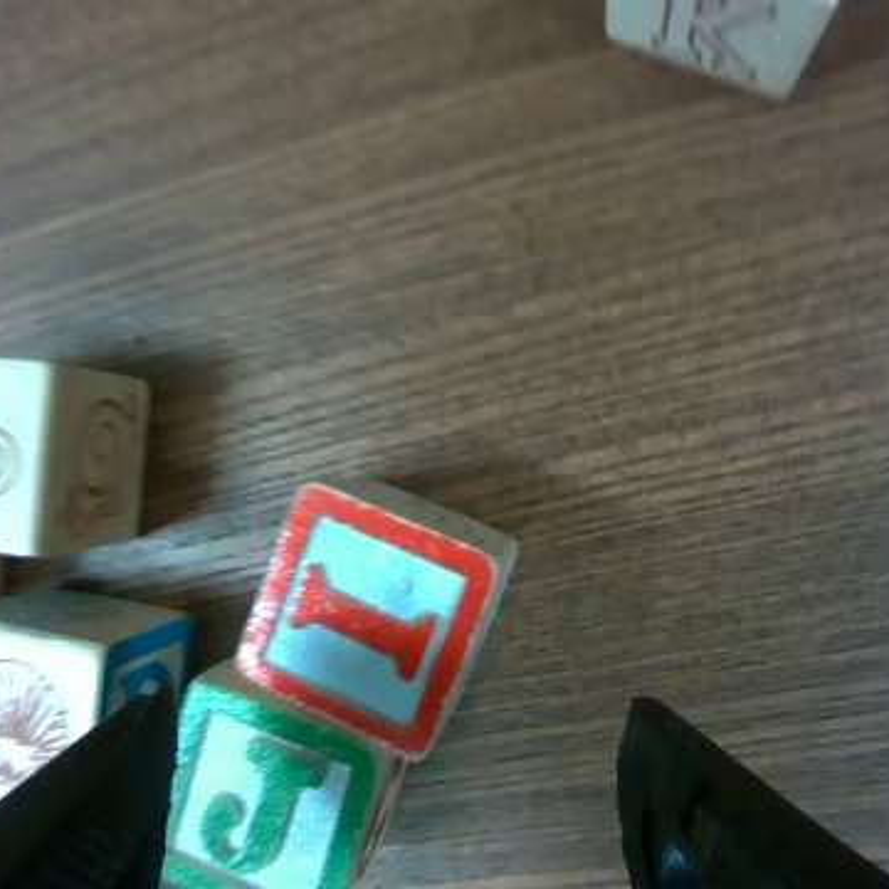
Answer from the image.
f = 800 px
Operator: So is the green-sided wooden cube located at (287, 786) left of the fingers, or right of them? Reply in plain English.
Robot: Left, no doubt.
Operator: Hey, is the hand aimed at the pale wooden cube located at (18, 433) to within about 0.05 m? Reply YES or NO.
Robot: NO
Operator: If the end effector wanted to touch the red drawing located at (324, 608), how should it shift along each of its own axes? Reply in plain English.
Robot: You'd move 0.010 m to the left, 0.004 m up and 0.019 m forward.
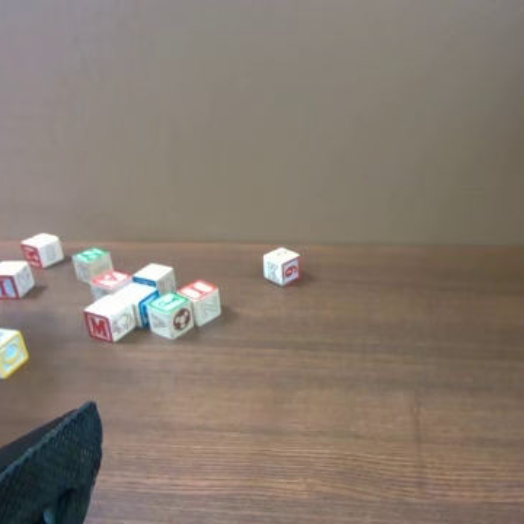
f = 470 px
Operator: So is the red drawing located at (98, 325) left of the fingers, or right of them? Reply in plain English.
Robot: Left, no doubt.
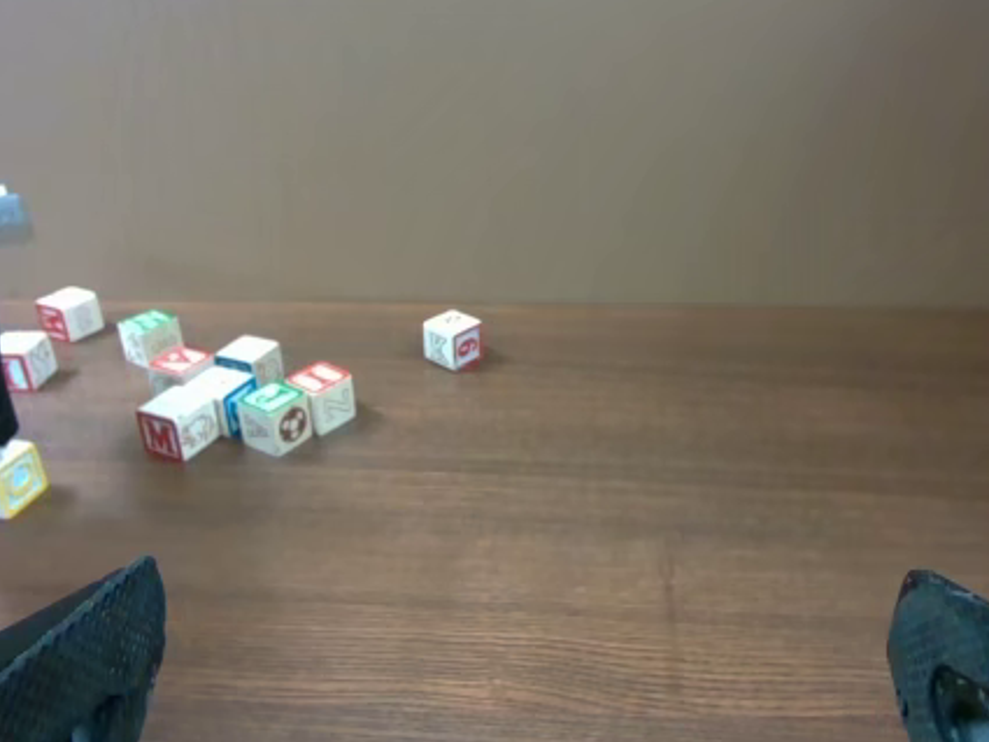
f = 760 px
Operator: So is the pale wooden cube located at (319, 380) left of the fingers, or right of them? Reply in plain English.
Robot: Left, no doubt.
